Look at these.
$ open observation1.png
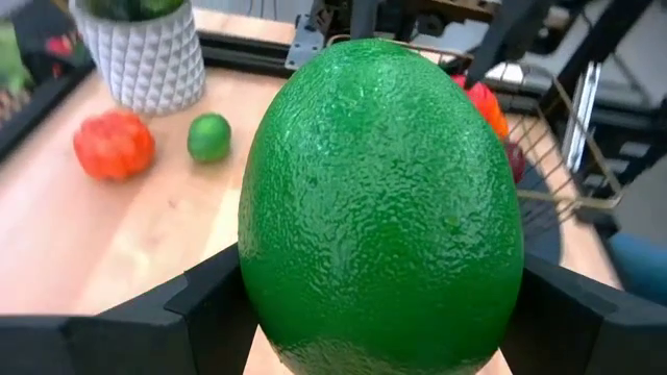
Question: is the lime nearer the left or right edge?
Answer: left

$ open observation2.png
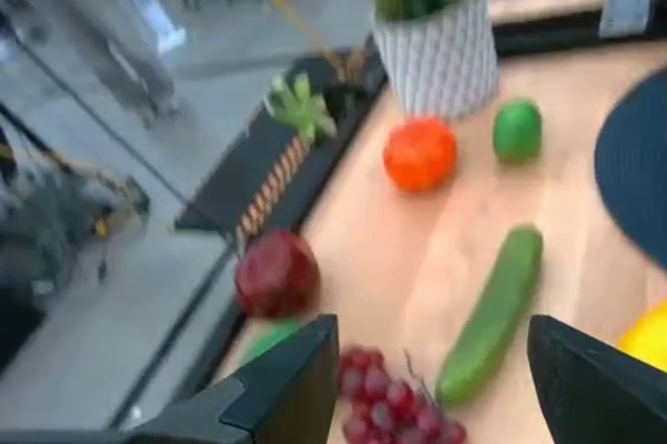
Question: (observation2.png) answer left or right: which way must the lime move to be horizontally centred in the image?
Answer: left

